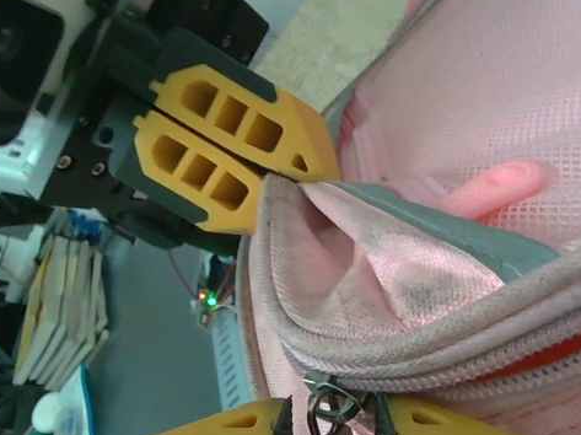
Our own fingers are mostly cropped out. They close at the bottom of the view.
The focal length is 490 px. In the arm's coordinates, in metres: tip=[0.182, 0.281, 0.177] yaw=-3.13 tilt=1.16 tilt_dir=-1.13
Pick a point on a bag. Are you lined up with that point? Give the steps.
Bag: at (563, 320)
Spot straight below the gripper: (336, 417)
Gap right in the picture ≈ 0.044 m
Gap up in the picture ≈ 0.009 m
Picture right, in the arm's axes = (cos(yaw), sin(yaw)) = (cos(-3.13), sin(-3.13)) = (-1.000, -0.012)
Picture up, in the arm's axes = (-sin(yaw), cos(yaw)) = (0.012, -1.000)
Move = gap right × picture right + gap up × picture up = 0.044 × (-1.000, -0.012) + 0.009 × (0.012, -1.000) = (-0.044, -0.010) m
Target = tip + move = (0.182, 0.281) + (-0.044, -0.010) = (0.138, 0.271) m
Length of the move = √((-0.044)² + (-0.010)²) = 0.045 m
Lined up (within 0.02 m)? 0.045 ≥ 0.02, so no
